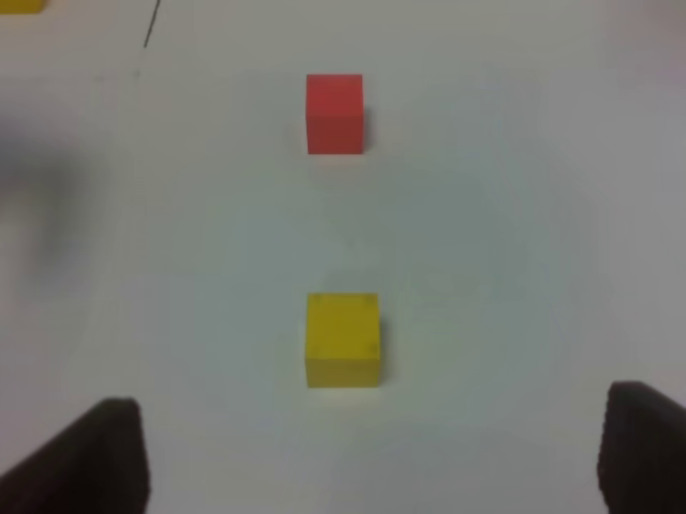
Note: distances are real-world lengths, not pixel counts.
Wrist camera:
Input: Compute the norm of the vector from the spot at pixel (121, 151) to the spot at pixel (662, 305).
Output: 14.9 inches
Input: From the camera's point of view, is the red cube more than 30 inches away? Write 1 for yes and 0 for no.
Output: 0
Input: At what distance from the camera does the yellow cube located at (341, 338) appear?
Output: 13.6 inches
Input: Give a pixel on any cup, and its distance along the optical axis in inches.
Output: No cup in view, so I can't say.
